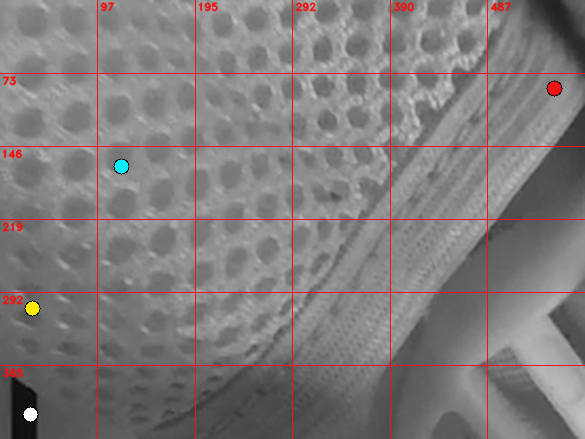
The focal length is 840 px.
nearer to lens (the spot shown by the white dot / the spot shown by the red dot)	spot shown by the red dot
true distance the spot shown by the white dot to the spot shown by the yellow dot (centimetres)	5.6
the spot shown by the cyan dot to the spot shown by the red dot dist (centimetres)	3.8
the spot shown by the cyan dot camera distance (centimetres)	6.2
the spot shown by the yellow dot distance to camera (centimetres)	6.5
